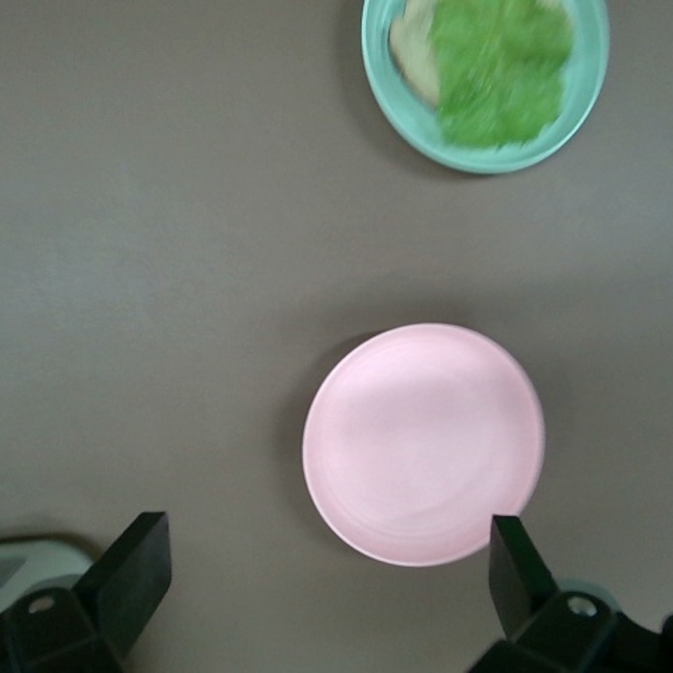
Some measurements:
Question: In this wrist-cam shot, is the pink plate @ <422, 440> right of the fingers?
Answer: Yes.

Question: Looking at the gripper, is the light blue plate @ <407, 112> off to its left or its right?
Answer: right

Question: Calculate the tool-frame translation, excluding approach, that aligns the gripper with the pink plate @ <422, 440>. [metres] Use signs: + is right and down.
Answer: 0.060, 0.046

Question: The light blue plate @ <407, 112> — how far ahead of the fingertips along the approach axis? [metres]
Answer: 0.274

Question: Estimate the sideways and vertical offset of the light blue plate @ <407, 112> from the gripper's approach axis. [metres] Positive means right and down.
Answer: 0.044, -0.217

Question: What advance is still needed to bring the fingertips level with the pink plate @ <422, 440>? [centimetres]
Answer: 29.0

